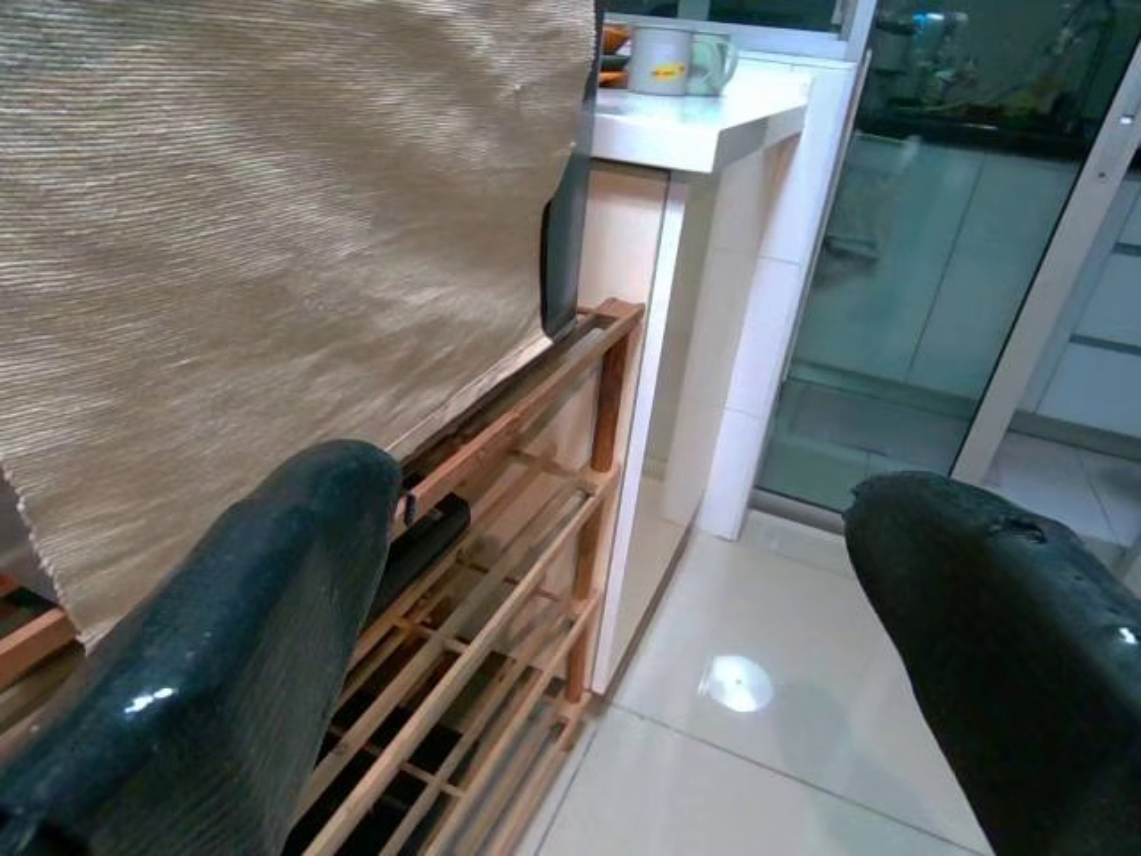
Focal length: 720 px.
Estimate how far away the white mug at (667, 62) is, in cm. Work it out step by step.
Real size ≈ 7.1 cm
Edges: (631, 57), (689, 65)
Apparent size = sqrt((689 - 631)^2 + (65 - 57)^2) = 59 px
Depth = focal length * real size / apparent size = 720 * 7.1 / 59 = 86.6 cm
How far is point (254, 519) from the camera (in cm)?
7.1
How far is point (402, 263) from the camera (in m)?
0.327
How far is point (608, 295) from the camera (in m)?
0.684
